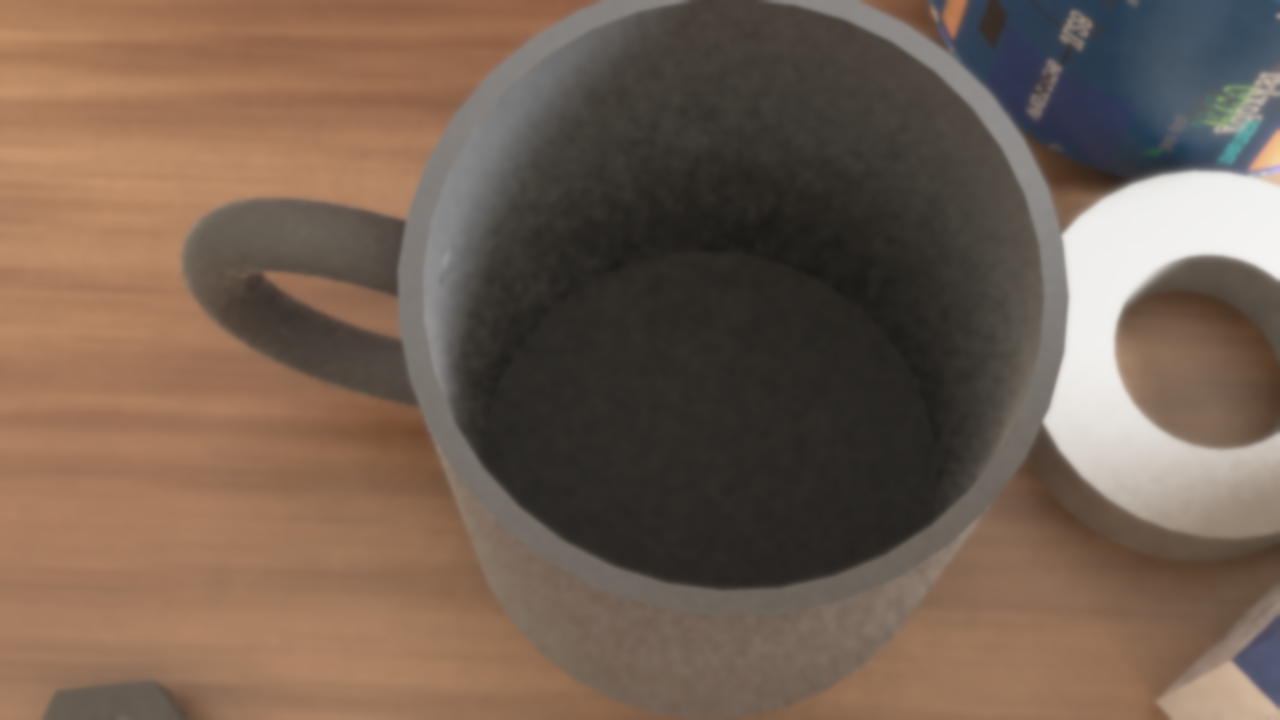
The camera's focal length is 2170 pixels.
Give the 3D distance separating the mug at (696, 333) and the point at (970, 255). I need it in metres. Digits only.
0.073

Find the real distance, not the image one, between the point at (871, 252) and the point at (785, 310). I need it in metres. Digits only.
0.029

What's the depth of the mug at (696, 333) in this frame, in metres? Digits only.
0.357

